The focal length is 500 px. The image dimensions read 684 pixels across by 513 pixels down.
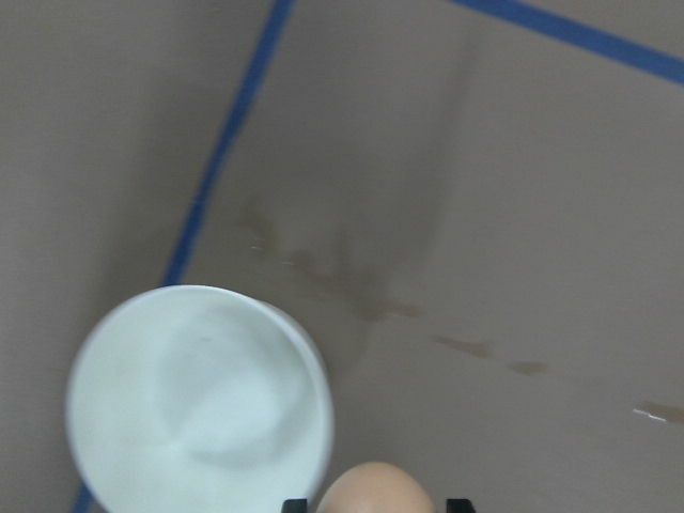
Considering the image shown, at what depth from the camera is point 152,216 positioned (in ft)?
0.889

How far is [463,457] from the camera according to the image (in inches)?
10.02

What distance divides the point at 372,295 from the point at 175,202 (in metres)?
0.117

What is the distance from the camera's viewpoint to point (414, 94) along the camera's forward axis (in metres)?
0.248

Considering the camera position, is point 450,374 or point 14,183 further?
point 14,183

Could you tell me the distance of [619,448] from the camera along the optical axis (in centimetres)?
24.5

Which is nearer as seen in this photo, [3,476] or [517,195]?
[517,195]

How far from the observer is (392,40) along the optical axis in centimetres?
24.8

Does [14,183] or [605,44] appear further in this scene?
[14,183]

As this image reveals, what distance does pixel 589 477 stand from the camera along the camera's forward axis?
0.812ft

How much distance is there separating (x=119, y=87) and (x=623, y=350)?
0.293 m

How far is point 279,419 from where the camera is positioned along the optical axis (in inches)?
10.36

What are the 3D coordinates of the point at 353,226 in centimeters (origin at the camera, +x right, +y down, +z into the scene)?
(0.6, -1.7, 25.6)

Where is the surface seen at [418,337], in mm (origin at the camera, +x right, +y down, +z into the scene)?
(39, 40, 254)

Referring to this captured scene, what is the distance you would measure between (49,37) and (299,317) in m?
0.206

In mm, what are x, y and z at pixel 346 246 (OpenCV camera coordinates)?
(2, -7, 257)

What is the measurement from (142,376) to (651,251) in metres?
0.266

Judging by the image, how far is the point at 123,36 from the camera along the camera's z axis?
0.874 feet

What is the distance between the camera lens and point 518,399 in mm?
250

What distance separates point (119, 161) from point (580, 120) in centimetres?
23.8

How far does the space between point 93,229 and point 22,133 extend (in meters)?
0.068
